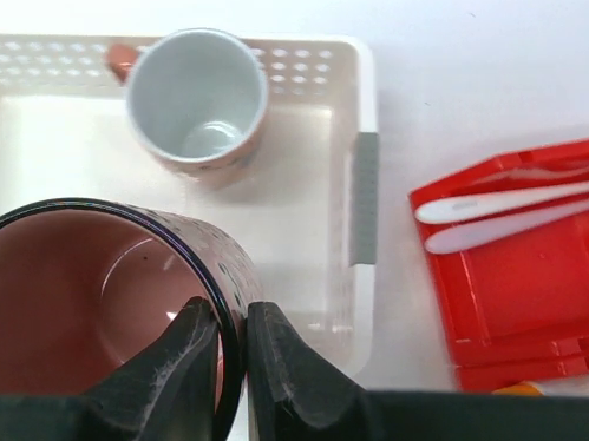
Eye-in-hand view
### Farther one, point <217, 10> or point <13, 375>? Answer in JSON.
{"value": "point <217, 10>"}

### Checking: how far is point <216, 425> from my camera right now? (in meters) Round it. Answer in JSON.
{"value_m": 0.12}

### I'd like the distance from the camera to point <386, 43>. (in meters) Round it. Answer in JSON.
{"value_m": 0.42}

